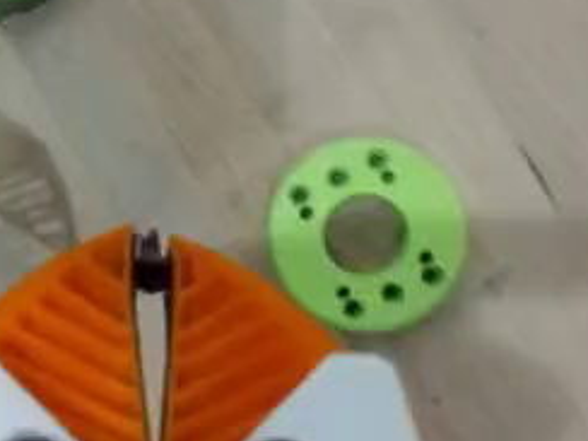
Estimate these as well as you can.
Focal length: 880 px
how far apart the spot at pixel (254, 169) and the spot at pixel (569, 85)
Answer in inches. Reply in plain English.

Measured point to point, the spot at pixel (254, 169) and the spot at pixel (569, 85) are 5.8 in apart.

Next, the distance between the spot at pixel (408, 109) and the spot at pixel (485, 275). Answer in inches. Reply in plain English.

A straight line from the spot at pixel (408, 109) to the spot at pixel (485, 275) would be 3.4 in long.

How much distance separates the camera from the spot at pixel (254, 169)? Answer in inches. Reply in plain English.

The distance from the camera to the spot at pixel (254, 169) is 17.1 in.

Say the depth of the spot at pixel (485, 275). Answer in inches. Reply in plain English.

The image puts the spot at pixel (485, 275) at a depth of 17.1 in.

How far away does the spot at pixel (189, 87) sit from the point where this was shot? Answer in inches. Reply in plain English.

The spot at pixel (189, 87) is at a depth of 17.1 in.

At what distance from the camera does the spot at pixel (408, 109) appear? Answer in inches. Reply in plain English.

The distance between the lens and the spot at pixel (408, 109) is 17.1 in.

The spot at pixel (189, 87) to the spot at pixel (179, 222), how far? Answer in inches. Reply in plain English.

The spot at pixel (179, 222) lies at a distance from the spot at pixel (189, 87) of about 2.6 in.

